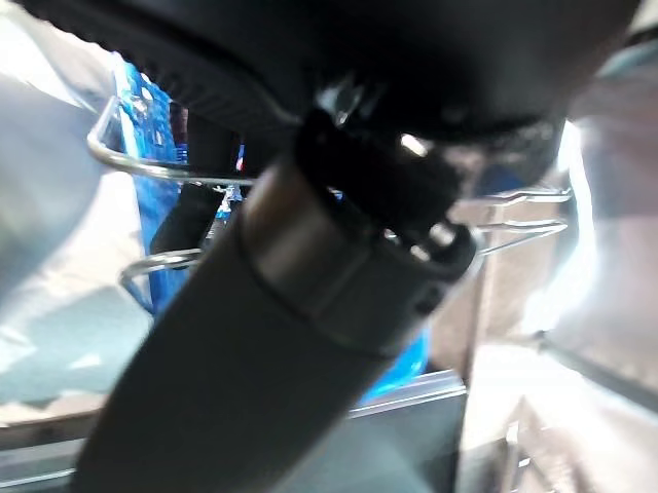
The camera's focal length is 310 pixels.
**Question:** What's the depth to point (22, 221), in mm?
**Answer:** Somewhere near 422 millimeters.

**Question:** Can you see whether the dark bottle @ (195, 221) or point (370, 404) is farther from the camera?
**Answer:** The farther one is point (370, 404).

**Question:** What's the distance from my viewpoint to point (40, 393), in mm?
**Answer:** I'd estimate 470 millimeters.

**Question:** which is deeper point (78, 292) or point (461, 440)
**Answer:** That would be point (461, 440).

